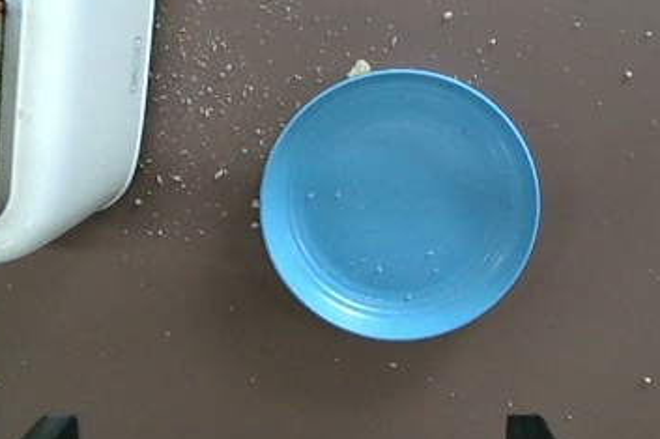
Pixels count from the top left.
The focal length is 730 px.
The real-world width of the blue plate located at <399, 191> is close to 19.6 cm.
